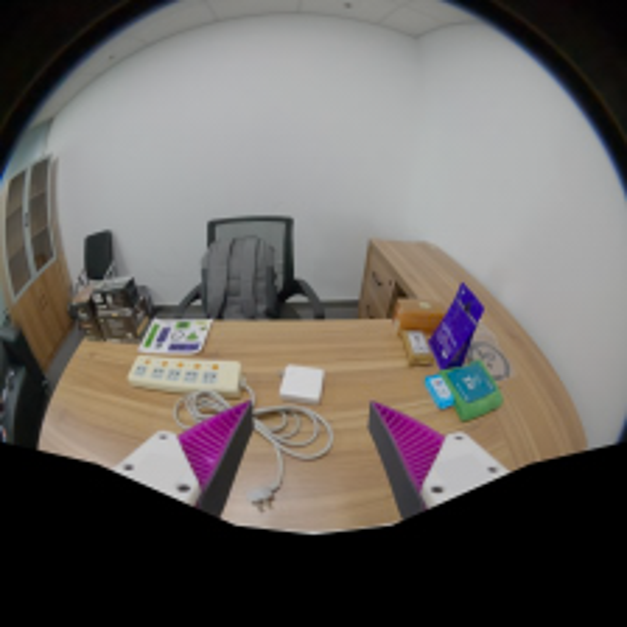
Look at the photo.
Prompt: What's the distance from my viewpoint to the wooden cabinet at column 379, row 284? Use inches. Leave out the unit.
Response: 46.7

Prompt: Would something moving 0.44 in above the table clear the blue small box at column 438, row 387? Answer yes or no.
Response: no

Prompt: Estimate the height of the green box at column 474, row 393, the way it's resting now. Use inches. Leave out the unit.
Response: 1.3

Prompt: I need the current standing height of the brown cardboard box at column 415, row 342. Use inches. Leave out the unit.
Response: 1.3

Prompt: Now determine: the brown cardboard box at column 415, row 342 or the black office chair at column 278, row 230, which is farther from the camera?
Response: black office chair

